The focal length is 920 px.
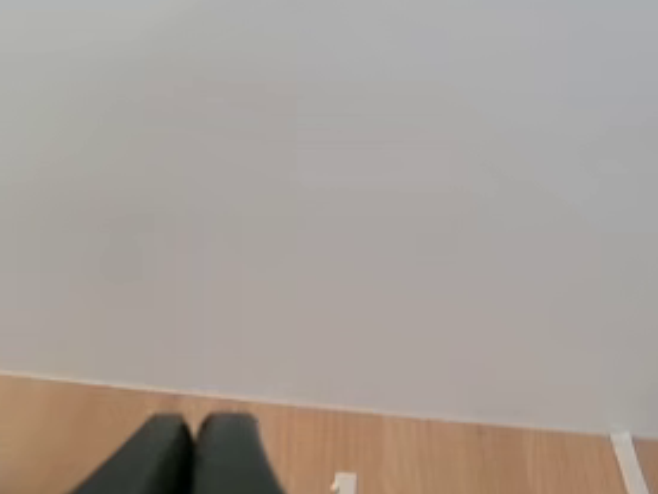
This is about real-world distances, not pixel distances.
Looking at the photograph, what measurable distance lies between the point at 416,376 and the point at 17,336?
0.826 feet

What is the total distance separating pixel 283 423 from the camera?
1.560ft

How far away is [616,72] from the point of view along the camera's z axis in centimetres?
46.6

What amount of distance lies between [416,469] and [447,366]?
11.7 cm

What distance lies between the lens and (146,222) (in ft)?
1.743

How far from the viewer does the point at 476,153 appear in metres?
0.494

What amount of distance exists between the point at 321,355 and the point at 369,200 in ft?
0.366

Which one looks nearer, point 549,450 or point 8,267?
point 549,450

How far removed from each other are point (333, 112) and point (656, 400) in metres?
0.270

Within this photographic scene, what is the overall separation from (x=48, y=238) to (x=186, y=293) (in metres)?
0.088

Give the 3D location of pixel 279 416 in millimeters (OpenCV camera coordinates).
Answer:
(-26, 87, 476)

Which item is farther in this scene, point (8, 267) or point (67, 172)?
point (8, 267)

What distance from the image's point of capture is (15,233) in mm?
542

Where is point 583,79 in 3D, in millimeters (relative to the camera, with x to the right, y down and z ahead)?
(129, -86, 469)

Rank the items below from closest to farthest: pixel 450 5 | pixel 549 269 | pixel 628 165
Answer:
pixel 450 5, pixel 628 165, pixel 549 269

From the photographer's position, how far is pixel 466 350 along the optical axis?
22.07 inches

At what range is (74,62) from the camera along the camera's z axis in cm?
48.3

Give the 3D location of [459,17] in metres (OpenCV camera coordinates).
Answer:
(0.065, -0.115, 0.456)

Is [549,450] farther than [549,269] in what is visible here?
No

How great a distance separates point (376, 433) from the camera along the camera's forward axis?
478mm

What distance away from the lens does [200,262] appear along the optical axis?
0.543m

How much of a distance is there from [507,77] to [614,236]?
11.3 cm

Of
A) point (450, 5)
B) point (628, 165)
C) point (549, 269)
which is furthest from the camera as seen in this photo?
point (549, 269)
